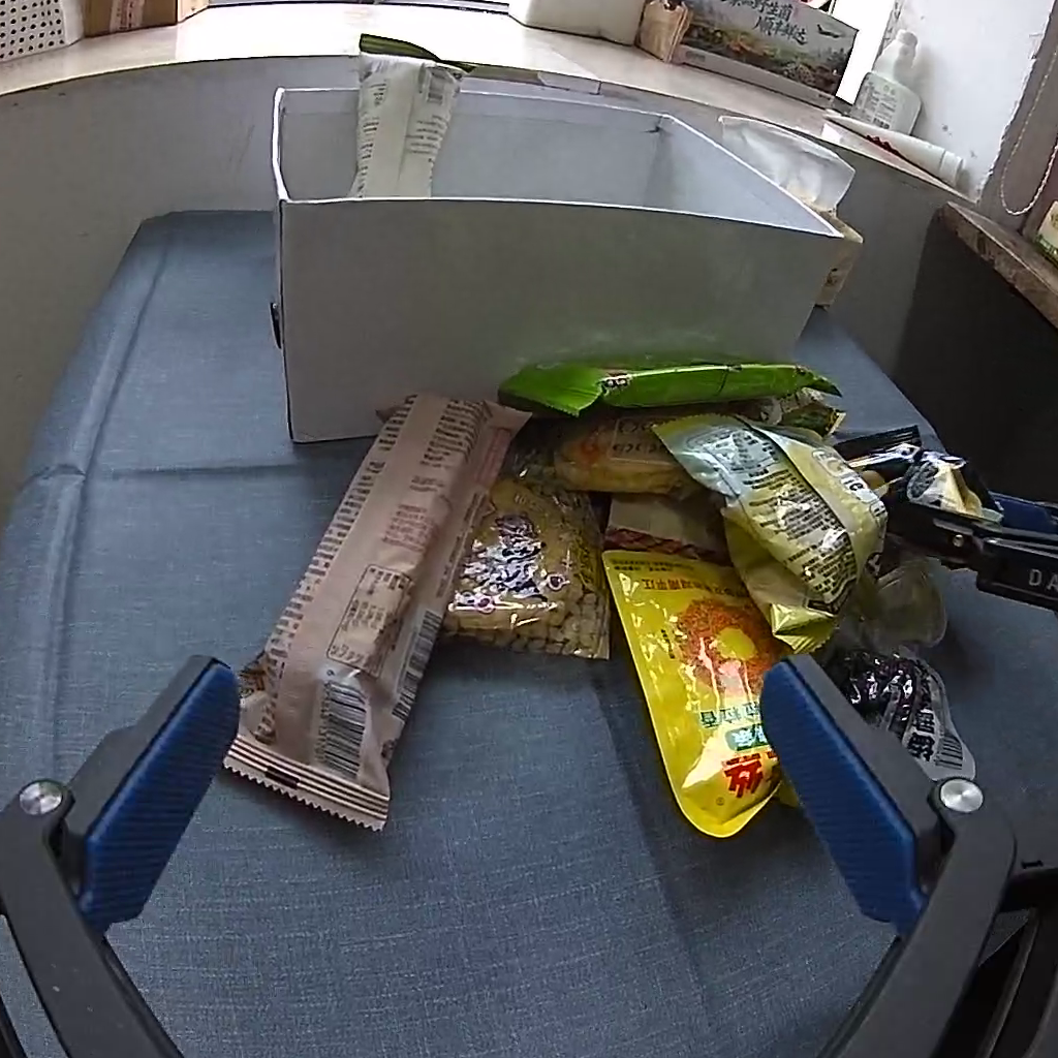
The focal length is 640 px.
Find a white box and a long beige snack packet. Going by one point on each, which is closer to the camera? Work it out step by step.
White box: pixel (576, 229), depth ≈ 24.7 cm
Long beige snack packet: pixel (346, 654), depth ≈ 18.5 cm
Comparison: 18.5 < 24.7
Closer to the camera: long beige snack packet
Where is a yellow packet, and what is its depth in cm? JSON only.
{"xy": [702, 645], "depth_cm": 22.2}
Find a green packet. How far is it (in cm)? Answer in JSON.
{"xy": [569, 389], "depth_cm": 24.7}
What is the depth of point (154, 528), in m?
0.238
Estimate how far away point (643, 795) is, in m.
0.199
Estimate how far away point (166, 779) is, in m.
0.078
